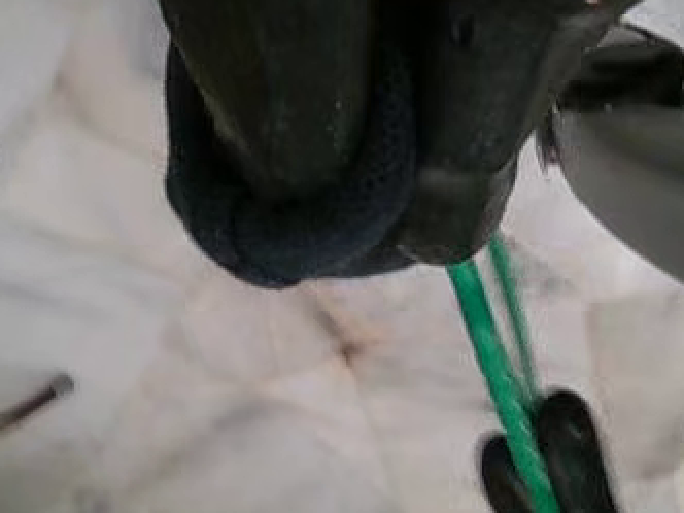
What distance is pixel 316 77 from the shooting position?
0.211ft

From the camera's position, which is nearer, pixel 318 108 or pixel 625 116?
pixel 318 108

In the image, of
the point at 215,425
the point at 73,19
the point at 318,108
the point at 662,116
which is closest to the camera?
the point at 318,108

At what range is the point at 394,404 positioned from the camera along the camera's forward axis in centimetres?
115.7

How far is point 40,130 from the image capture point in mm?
935

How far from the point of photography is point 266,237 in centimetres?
7.4

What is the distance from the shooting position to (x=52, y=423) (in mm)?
1156

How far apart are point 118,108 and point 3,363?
1.367ft

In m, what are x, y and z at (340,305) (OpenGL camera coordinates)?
(-0.003, -0.065, -1.068)

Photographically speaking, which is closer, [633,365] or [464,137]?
[464,137]

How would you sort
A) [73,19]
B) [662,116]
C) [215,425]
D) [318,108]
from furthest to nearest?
[215,425] > [73,19] > [662,116] > [318,108]

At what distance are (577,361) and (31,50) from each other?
78.3 centimetres

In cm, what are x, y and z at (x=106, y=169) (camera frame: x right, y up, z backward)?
(-27.9, 10.1, -96.0)

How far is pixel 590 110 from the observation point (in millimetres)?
467

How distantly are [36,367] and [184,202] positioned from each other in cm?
111.2

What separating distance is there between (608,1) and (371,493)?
1244mm

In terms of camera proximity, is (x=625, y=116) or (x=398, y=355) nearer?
(x=625, y=116)

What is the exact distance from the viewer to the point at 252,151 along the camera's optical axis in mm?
69

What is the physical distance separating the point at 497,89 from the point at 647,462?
1.267m

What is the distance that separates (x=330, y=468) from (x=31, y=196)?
581 mm

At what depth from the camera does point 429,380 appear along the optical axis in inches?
44.74

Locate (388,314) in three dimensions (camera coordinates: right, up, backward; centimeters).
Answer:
(5.9, -7.7, -107.7)

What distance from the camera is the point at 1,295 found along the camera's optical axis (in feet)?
3.417
